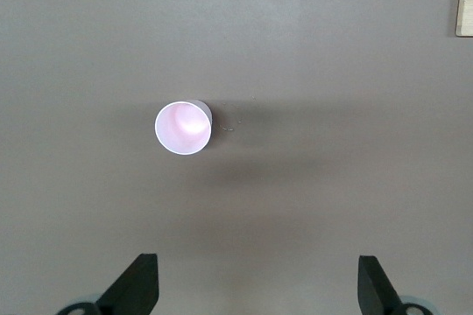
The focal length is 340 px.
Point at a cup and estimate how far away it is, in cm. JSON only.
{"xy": [184, 128], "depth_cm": 53.5}
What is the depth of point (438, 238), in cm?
63.3
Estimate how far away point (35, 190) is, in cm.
56.1
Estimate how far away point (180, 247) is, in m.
0.60
